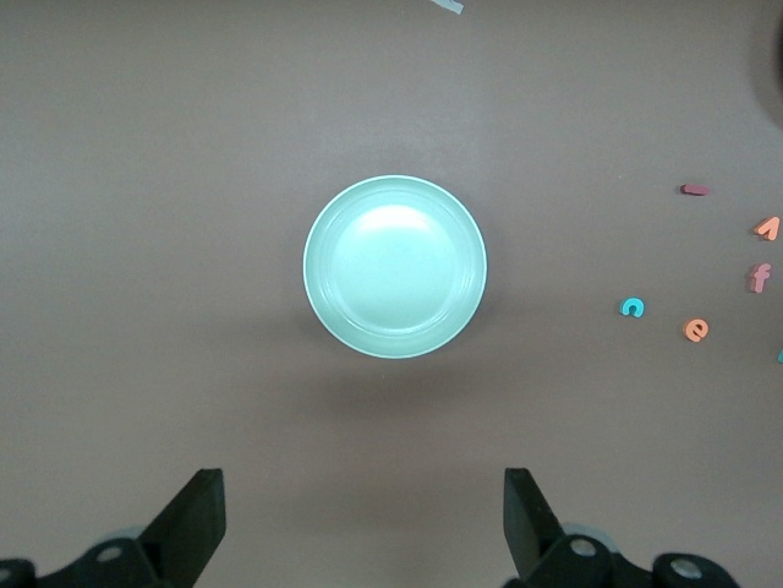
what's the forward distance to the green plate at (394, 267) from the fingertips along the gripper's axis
approx. 373 millimeters
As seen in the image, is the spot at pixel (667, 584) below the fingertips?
yes
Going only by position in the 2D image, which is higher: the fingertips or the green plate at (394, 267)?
the green plate at (394, 267)
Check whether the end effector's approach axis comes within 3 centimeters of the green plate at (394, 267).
no
